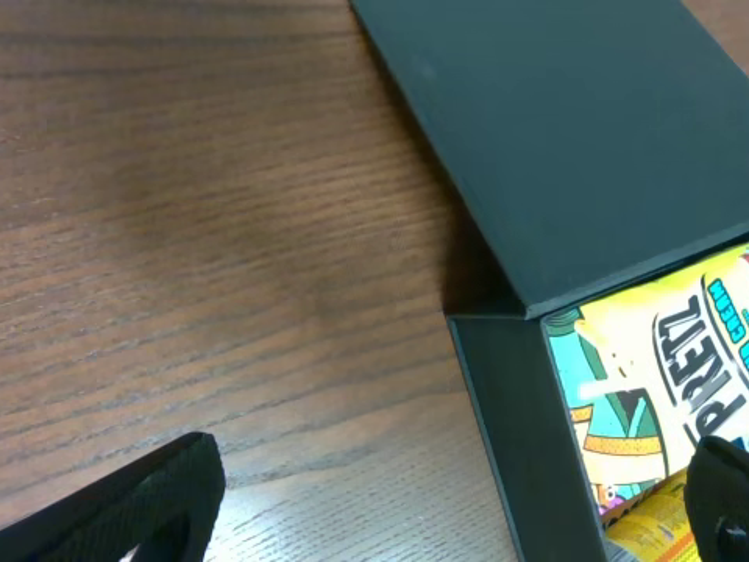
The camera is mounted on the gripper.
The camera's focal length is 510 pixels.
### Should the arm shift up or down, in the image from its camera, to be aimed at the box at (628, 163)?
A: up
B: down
A

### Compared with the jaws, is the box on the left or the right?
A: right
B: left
A

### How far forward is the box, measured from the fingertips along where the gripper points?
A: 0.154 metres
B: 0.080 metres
A

